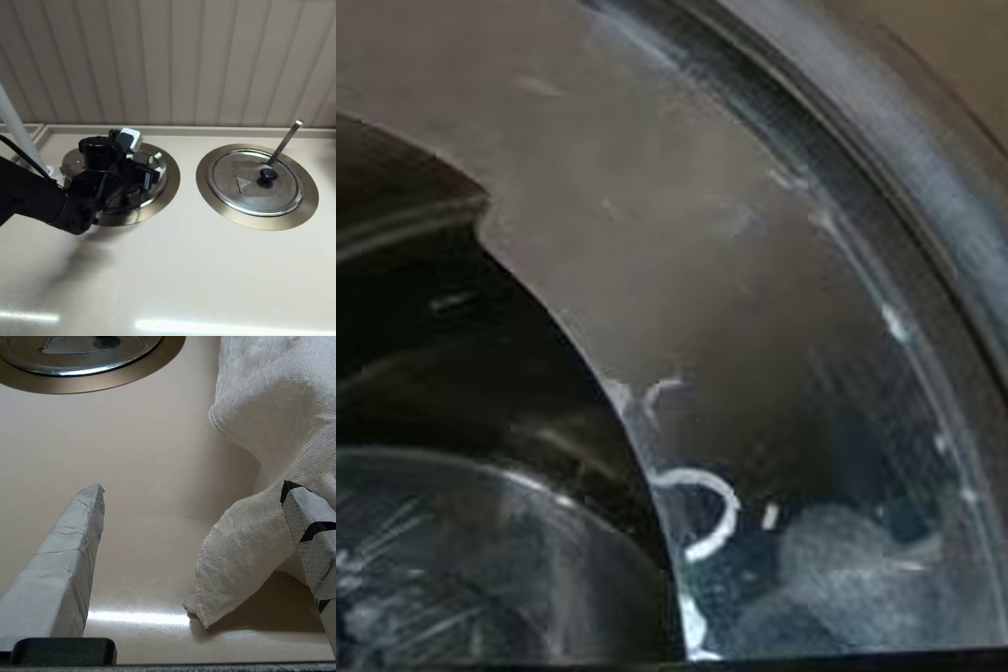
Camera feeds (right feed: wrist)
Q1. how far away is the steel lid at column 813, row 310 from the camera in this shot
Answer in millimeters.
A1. Roughly 171 mm.

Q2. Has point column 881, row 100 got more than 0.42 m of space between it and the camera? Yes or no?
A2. No.

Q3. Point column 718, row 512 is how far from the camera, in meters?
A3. Roughly 0.160 m.

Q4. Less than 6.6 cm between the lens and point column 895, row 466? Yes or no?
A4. No.

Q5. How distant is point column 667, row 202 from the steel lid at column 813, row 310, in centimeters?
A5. Roughly 2.1 cm.

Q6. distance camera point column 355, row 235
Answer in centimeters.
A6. Roughly 17.5 cm.

